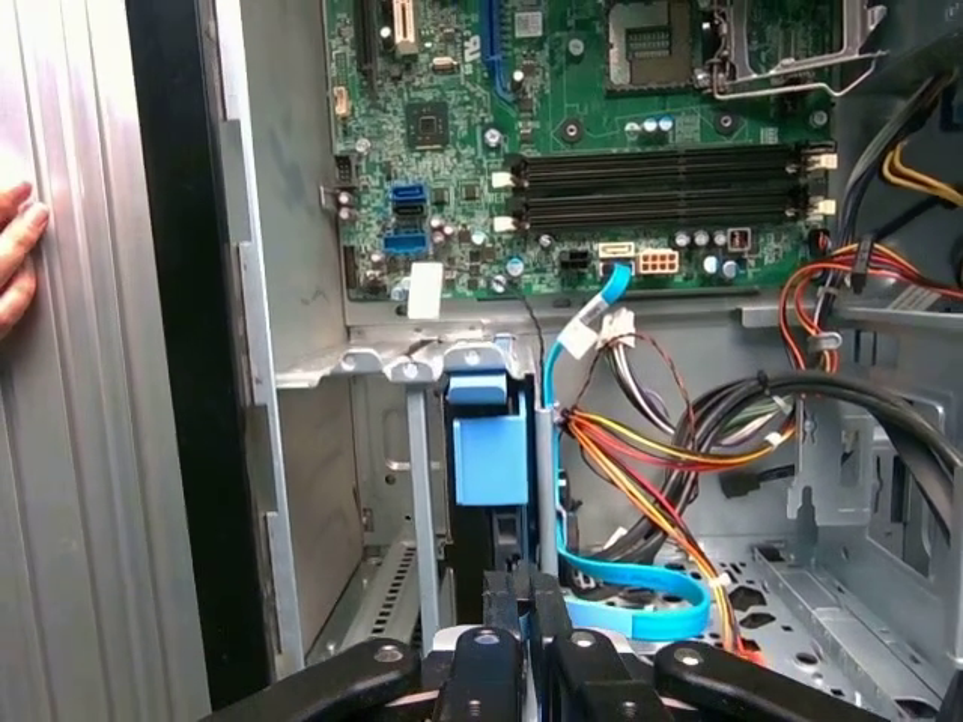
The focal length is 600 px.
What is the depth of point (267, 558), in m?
0.172
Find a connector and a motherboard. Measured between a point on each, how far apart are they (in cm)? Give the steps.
Connector: at (656, 262), depth ~ 29.2 cm
Motherboard: at (530, 143), depth ~ 29.8 cm
Gap across the image ~ 8.6 cm
Depth gap = 29.8 - 29.2 = 0.6 cm
Total distance = sqrt(gap across the image**2 + depth gap**2) = sqrt(8.6**2 + 0.6**2) = 8.6 cm
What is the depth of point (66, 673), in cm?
37.7
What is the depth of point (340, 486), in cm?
30.4
